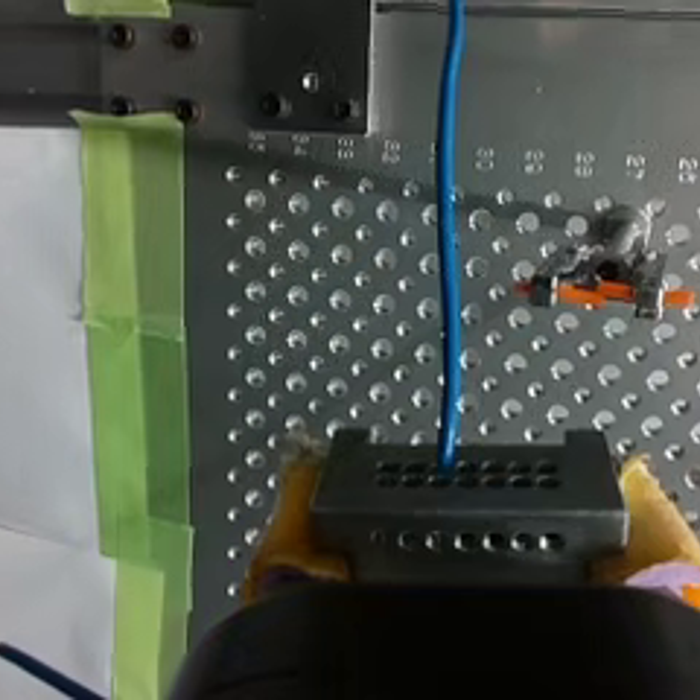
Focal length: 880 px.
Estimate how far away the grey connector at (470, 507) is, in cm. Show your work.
True span ~ 4.4 cm
Endpoints: (313, 507), (625, 507)
Apparent span = 625 - 313 = 312 px
Depth = focal length * true span / apparent span = 880 * 4.4 / 312 = 12.4 cm
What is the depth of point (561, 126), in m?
0.349
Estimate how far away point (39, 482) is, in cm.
44.6
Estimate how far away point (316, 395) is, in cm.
39.9
